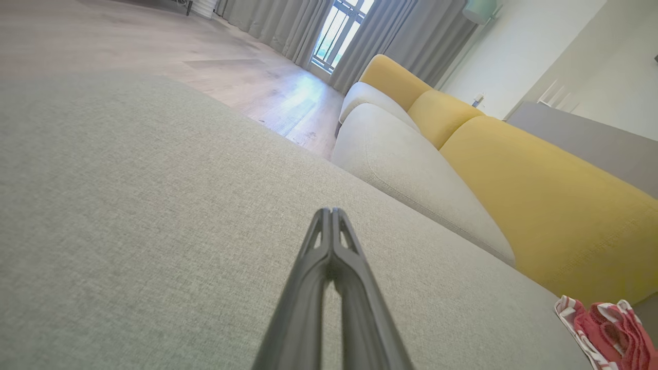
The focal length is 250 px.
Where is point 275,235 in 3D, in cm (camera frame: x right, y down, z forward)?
(-4.5, 3.4, 21.6)

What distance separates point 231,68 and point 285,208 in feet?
6.205

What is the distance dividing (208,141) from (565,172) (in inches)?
40.94

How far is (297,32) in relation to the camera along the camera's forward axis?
318.3cm

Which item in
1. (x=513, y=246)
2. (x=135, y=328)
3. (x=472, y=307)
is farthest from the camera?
(x=513, y=246)

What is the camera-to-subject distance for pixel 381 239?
29.2 centimetres

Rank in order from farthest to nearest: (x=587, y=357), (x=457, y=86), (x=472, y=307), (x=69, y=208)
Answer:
(x=457, y=86)
(x=587, y=357)
(x=472, y=307)
(x=69, y=208)

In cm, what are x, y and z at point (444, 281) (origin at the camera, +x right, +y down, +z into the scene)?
(13.7, 10.1, 29.2)

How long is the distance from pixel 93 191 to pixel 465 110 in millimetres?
1887

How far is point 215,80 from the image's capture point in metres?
1.437

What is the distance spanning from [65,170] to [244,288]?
0.487 feet

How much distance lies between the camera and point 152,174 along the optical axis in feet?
0.659

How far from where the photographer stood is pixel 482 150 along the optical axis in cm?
123.0

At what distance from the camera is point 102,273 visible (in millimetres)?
133

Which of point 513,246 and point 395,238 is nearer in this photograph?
point 395,238

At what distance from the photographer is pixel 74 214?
0.483 feet

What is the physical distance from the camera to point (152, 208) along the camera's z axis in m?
0.178

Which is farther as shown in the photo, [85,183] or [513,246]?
[513,246]

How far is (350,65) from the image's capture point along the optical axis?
3.314 metres

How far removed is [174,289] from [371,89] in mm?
2359

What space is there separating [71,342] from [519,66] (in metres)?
2.508

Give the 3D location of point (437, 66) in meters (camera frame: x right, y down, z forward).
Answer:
(1.413, -1.681, 3.202)

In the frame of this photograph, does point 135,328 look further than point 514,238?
No
